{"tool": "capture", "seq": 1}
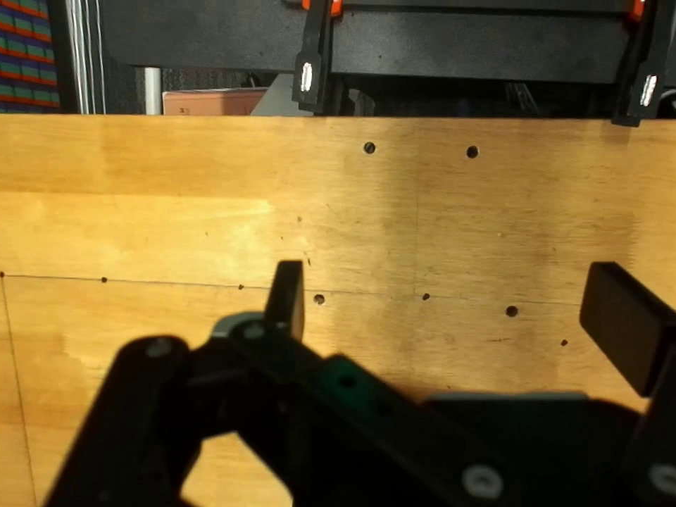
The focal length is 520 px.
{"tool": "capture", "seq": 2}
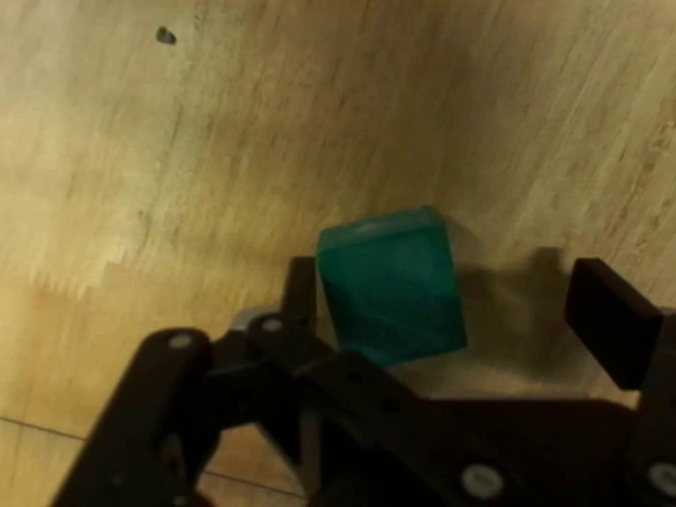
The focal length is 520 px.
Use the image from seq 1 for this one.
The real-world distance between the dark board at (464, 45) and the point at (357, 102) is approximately twelve centimetres.
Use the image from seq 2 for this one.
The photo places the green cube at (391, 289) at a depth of fifteen centimetres.
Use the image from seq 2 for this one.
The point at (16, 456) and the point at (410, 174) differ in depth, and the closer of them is the point at (410, 174).
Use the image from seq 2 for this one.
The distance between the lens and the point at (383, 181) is seventeen centimetres.
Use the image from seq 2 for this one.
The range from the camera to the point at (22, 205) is eighteen centimetres.
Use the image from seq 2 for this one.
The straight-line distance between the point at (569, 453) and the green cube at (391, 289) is seven centimetres.
